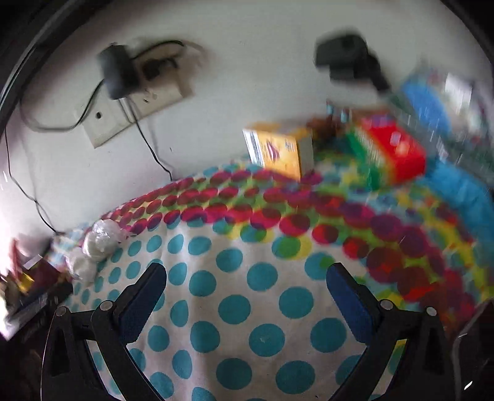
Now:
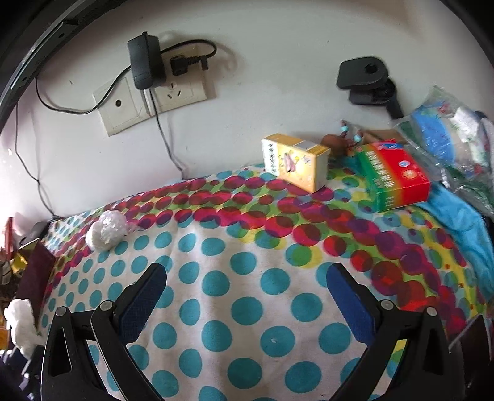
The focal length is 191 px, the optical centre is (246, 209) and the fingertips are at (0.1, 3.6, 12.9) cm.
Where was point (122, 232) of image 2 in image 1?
[115, 239]
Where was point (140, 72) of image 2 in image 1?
[112, 83]
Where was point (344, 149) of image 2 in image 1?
[331, 130]
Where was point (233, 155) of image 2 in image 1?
[218, 150]
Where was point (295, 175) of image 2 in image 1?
[280, 162]
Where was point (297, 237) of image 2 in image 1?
[284, 228]
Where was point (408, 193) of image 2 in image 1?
[401, 169]
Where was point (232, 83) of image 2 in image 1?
[207, 79]
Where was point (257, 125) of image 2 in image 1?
[237, 117]
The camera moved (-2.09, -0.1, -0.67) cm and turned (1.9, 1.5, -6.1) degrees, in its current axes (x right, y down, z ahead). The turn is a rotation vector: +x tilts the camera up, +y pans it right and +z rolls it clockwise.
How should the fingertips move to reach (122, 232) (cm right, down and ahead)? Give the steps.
In image 1: (115, 239)
Lens distortion: too large to triangulate
Estimated depth: about 20.0 cm
Right of the camera: about -15.5 cm
Down from the camera: about 2.9 cm
From the fingertips = (right, down, depth) - fingertips = (-15.5, 2.9, 20.0) - (0.1, 3.6, 12.9) = (-15.6, -0.7, 7.1) cm
Between the fingers? no
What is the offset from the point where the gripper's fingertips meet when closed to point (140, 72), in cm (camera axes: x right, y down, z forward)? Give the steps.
In image 1: (112, 83)
Lens distortion: too large to triangulate
Estimated depth: about 14.4 cm
Right of the camera: about -11.7 cm
Down from the camera: about -15.1 cm
From the fingertips = (right, down, depth) - fingertips = (-11.7, -15.1, 14.4) - (0.1, 3.6, 12.9) = (-11.8, -18.7, 1.5) cm
Between the fingers? no
